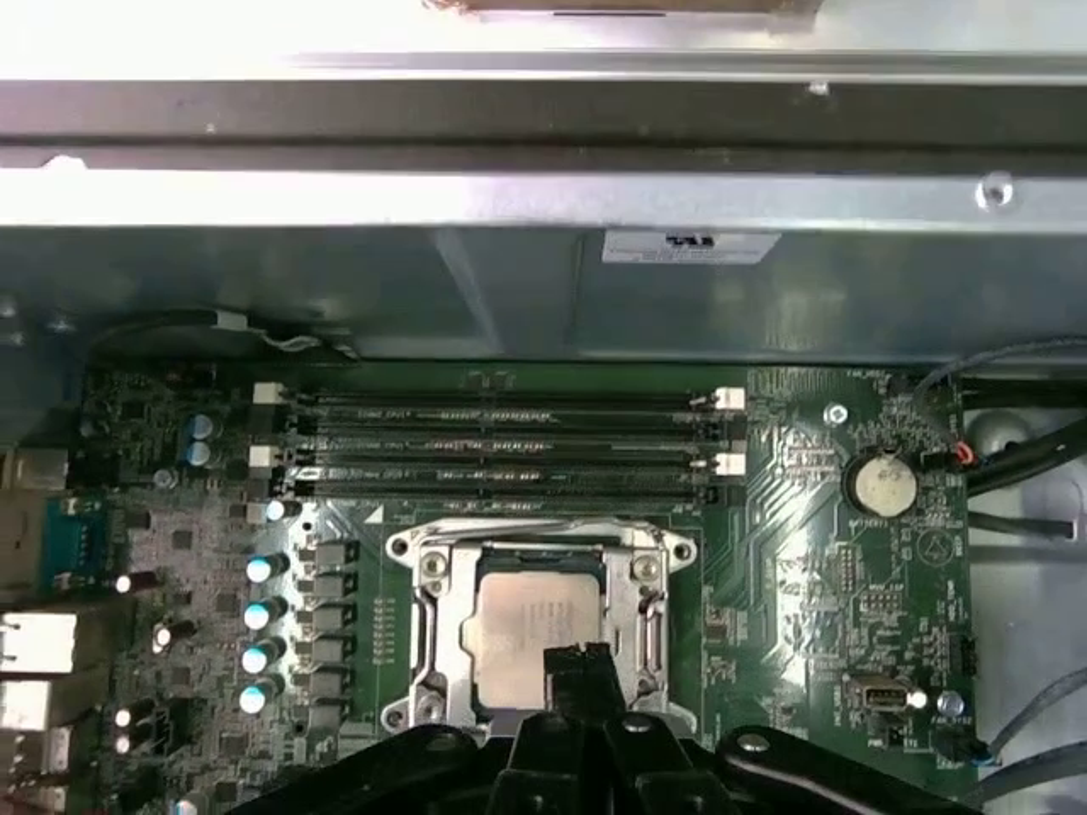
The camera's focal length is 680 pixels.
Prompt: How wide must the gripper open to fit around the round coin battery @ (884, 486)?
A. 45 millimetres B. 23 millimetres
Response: B

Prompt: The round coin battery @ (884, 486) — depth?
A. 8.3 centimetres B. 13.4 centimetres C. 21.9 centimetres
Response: C

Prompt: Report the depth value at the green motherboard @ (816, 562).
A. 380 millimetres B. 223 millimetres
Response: B

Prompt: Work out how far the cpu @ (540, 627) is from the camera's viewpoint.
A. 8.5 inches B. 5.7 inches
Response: A

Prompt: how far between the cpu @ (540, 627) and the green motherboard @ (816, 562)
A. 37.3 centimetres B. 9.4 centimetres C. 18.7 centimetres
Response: B

